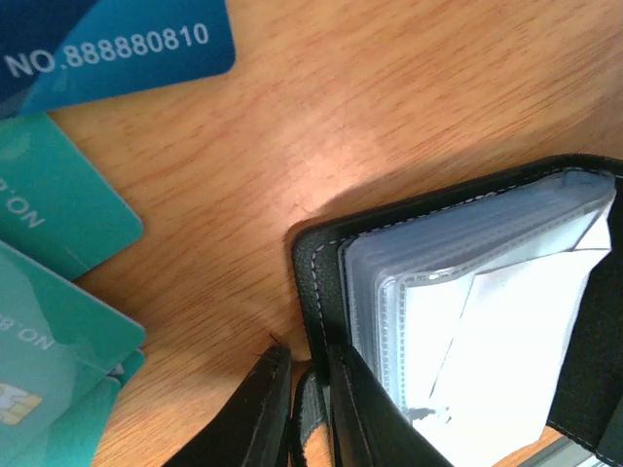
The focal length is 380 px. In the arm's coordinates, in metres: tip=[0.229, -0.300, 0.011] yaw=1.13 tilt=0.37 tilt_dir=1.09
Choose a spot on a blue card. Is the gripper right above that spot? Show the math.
Blue card: pixel (127, 49)
Where the gripper would land: (311, 365)
Gap right in the image ~ -0.028 m
Gap up in the image ~ 0.072 m
Image right, in the arm's axes = (cos(yaw), sin(yaw)) = (cos(1.13), sin(1.13)) = (0.427, 0.904)
Image up, in the arm's axes = (-sin(yaw), cos(yaw)) = (-0.904, 0.427)
Move = gap right * image right + gap up * image up = -0.028 * (0.427, 0.904) + 0.072 * (-0.904, 0.427) = (-0.077, 0.005) m
Target = tip + move = (0.229, -0.300) + (-0.077, 0.005) = (0.152, -0.295) m
Length of the move = sqrt((-0.077)**2 + 0.005**2) = 0.077 m
Lined up (within 0.02 m)? 0.077 >= 0.02, so no
